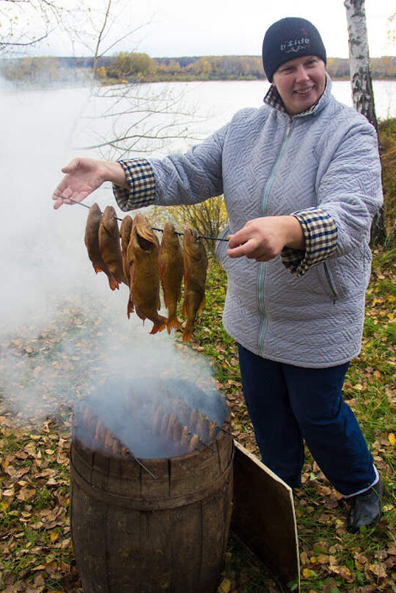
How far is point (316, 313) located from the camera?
8.07 feet

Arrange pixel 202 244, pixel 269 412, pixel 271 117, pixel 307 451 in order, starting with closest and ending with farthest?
1. pixel 202 244
2. pixel 271 117
3. pixel 269 412
4. pixel 307 451

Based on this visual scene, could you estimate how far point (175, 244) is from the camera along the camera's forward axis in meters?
2.15

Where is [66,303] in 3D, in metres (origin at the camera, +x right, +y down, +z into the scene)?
(-2.00, 0.11, 7.19)

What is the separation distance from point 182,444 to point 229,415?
0.33m

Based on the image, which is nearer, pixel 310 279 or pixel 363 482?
pixel 310 279

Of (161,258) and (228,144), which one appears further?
(228,144)

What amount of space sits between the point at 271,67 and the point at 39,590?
322cm

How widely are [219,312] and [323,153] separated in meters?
4.51

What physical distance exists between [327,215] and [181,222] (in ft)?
23.6

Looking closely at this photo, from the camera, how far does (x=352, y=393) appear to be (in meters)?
4.79

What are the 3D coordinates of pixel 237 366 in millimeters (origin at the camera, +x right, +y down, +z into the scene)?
(455, 802, 5372)

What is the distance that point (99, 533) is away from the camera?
2.28 meters

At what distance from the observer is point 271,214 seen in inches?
94.8

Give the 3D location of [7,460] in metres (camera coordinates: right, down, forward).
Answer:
(-1.63, 1.40, 4.02)

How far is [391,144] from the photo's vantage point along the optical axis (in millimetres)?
11132

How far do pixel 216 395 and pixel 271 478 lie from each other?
0.56m

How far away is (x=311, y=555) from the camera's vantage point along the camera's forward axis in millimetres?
3006

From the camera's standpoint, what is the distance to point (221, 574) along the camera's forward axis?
275 cm

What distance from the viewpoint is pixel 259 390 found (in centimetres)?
289

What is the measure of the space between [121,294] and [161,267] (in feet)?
17.6

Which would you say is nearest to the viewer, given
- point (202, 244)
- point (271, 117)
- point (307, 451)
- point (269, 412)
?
point (202, 244)
